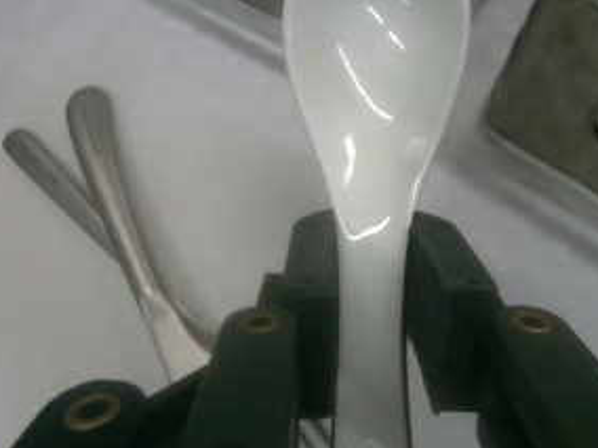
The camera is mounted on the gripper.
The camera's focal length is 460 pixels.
Along the camera's viewing axis, the surface at (x=104, y=192) is 19.3 centimetres out.
In the real scene, the glossy white ceramic soup spoon near (x=375, y=99) and the surface at (x=3, y=24) are separated by 23.1 centimetres, point to point.
The difference in camera distance, the surface at (x=234, y=293) minus the surface at (x=575, y=95), is 3.9 centimetres.
